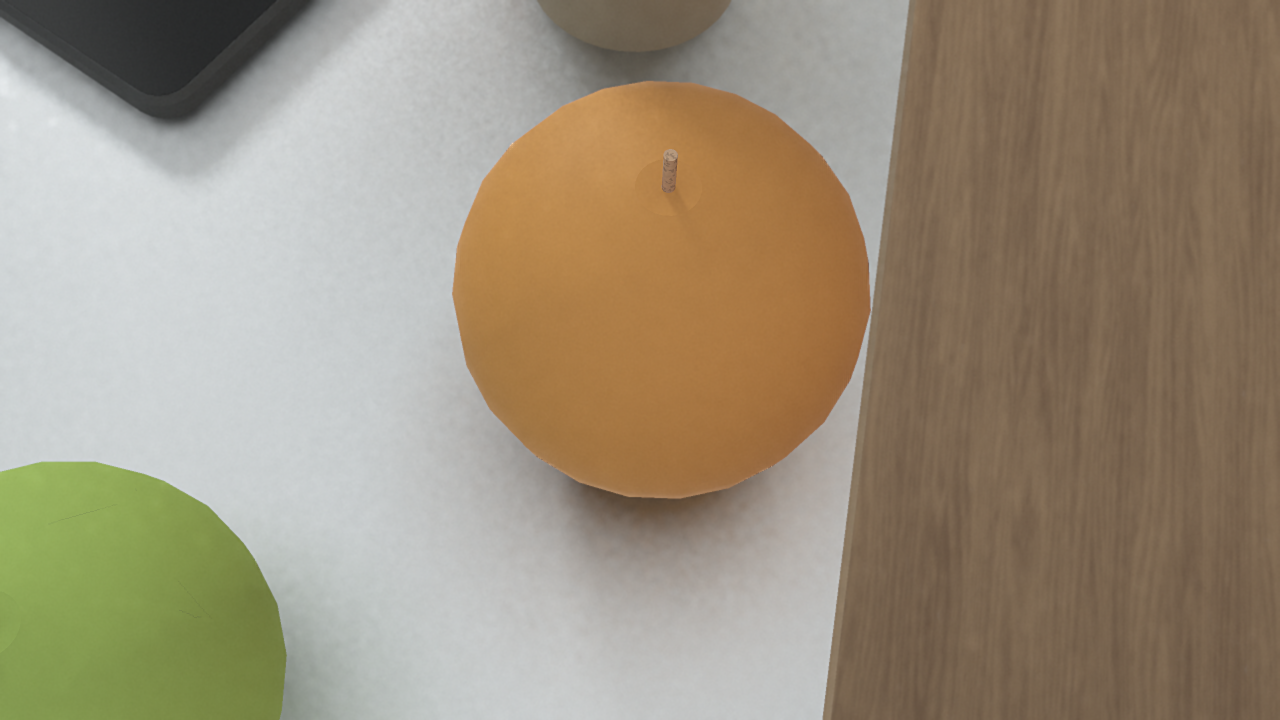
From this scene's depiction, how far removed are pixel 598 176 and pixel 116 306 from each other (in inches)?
5.37

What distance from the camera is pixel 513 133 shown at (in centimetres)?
35.8

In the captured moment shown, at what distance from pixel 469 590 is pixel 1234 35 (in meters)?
1.261

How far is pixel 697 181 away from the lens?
260 mm

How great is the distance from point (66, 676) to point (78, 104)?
18.1 centimetres

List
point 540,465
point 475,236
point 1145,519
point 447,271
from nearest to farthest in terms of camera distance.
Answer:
point 475,236 → point 540,465 → point 447,271 → point 1145,519

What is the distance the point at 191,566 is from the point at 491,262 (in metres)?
0.076

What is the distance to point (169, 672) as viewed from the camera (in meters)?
0.235

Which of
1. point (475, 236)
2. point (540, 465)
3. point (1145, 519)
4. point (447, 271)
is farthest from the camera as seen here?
point (1145, 519)

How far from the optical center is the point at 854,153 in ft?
1.171

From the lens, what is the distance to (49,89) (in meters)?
0.361

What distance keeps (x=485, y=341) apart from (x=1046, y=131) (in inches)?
44.42

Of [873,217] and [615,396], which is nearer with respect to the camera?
[615,396]

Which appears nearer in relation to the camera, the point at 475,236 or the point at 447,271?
the point at 475,236

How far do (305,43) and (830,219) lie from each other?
16.5 cm

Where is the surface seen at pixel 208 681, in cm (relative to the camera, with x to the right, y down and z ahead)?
(-7.2, 5.3, 24.0)

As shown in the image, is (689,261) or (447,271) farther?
(447,271)

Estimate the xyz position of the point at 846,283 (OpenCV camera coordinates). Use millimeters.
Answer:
(39, -14, 271)

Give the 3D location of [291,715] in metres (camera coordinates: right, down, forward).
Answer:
(-0.071, 0.072, 0.294)

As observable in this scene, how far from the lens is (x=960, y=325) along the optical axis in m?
1.219

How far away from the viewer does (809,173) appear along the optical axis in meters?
0.272

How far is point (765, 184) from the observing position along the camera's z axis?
0.263 m

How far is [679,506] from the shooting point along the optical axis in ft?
1.036
